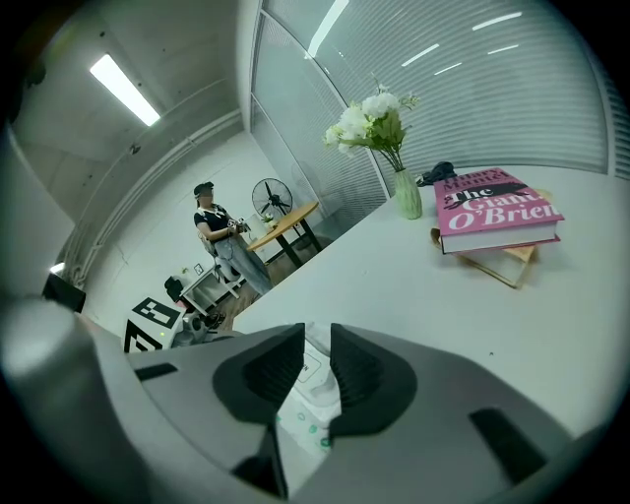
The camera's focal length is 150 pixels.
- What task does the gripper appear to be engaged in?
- The gripper appears to be handling or approaching a pale item on the white tabletop.
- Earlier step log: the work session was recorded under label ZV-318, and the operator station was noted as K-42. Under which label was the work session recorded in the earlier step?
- ZV-318
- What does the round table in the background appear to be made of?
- Its top appears to be made of wood.
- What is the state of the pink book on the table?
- Closed and lying flat
- Does the person at pixel (221, 247) lie beyond 1 m of the camera? True or false?
- True
